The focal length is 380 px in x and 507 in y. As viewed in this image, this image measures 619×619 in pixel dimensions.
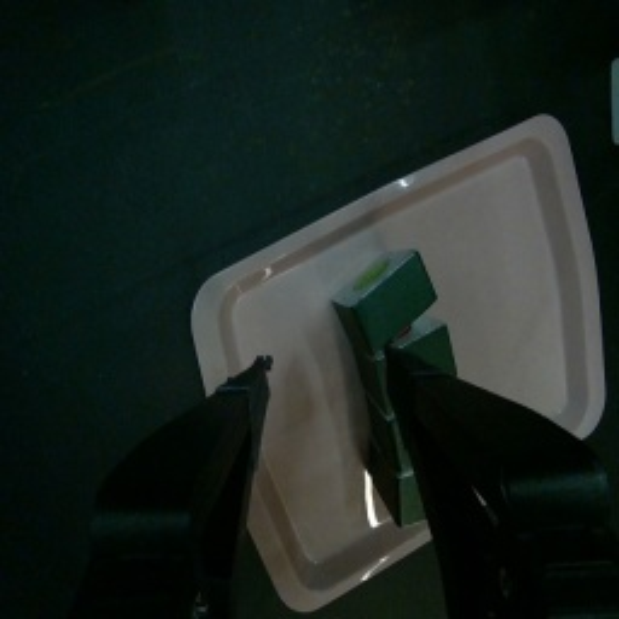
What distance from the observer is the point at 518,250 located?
9.28 inches

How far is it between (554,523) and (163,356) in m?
0.173

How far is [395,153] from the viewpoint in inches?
8.30

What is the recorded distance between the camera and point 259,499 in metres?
0.204

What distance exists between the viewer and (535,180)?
229mm

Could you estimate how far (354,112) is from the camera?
0.669 ft

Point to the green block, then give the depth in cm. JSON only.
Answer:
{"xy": [388, 310], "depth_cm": 17.8}

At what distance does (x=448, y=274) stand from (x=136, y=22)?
0.191 metres

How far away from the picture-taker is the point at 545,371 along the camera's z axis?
0.814 feet

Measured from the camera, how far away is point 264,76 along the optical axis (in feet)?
0.632

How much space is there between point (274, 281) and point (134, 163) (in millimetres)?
81

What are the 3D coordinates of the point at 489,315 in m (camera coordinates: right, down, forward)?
(0.112, 0.001, 0.235)

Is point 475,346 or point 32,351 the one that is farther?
point 475,346

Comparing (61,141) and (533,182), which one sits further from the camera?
(533,182)

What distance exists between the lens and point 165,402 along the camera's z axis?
0.196m

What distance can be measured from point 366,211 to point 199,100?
94 millimetres

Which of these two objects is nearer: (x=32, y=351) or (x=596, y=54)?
(x=32, y=351)

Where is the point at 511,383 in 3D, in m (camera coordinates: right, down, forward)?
(0.130, 0.034, 0.243)
